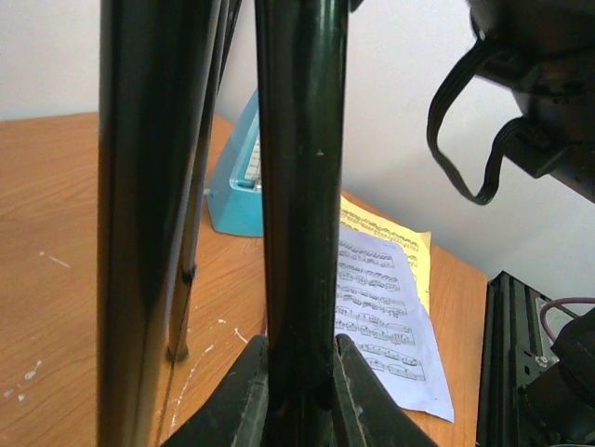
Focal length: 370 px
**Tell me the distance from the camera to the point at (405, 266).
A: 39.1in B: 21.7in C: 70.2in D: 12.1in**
B: 21.7in

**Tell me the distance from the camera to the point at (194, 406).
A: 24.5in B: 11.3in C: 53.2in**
B: 11.3in

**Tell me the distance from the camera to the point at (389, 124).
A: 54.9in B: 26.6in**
B: 26.6in

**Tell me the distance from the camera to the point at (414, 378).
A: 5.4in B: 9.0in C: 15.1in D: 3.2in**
C: 15.1in

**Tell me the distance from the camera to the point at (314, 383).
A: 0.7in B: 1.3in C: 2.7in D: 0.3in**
C: 2.7in

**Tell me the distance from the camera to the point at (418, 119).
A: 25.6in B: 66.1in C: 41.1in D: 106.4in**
A: 25.6in

